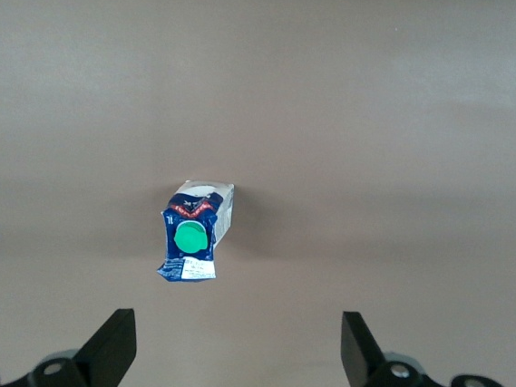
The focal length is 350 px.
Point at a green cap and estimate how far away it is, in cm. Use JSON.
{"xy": [191, 240], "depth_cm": 36.6}
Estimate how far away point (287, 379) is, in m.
0.626
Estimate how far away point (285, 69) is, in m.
0.516
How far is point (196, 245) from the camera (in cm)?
36.6
